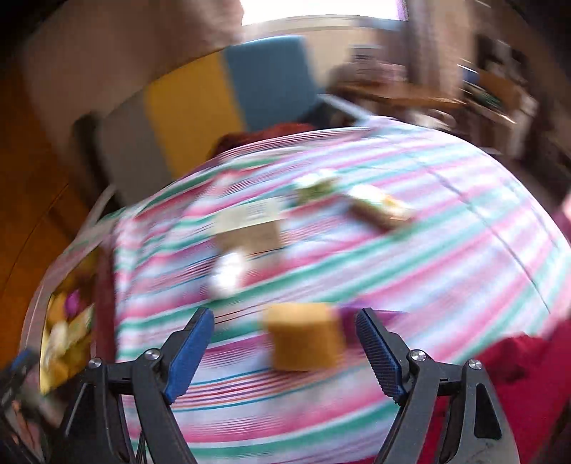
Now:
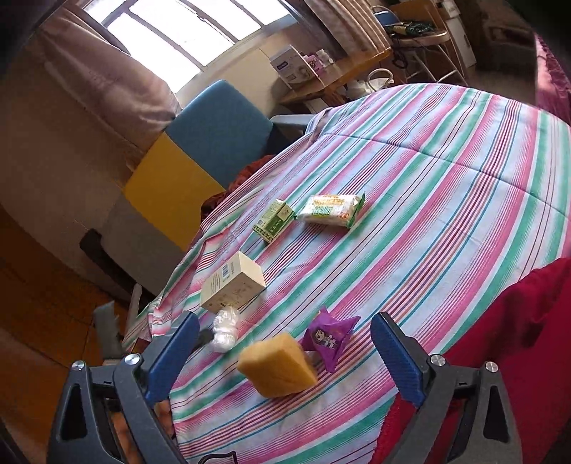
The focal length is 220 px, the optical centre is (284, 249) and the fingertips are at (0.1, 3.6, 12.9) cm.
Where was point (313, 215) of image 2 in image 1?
[361, 201]
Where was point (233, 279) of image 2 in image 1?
[264, 223]
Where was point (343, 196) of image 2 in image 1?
[394, 201]
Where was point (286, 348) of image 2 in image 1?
[327, 320]
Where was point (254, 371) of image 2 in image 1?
[284, 333]
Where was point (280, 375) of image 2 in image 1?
[305, 346]
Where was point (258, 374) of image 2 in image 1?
[285, 338]
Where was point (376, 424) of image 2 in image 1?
[385, 420]
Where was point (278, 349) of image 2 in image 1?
[320, 318]
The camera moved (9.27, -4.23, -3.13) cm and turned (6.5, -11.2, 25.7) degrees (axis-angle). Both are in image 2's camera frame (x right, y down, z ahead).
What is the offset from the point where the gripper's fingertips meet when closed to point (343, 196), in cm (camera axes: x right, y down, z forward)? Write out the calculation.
In image 1: (394, 201)
Lens distortion: too large to triangulate
Depth ≈ 29.1 cm
Right of the camera ≈ 8.1 cm
Down from the camera ≈ -7.3 cm
From the fingertips = (right, down, depth) − fingertips = (8.1, -7.3, 29.1) − (0.1, 3.6, 12.9) = (8.0, -10.9, 16.2) cm
Between the fingers? no
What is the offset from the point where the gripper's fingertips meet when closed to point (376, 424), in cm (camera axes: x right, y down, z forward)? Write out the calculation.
In image 1: (385, 420)
Lens distortion: too large to triangulate
Depth ≈ 12.8 cm
Right of the camera ≈ 7.7 cm
Down from the camera ≈ 14.6 cm
From the fingertips = (right, down, depth) − fingertips = (7.7, 14.6, 12.8) − (0.1, 3.6, 12.9) = (7.6, 11.0, -0.1) cm
Between the fingers? no
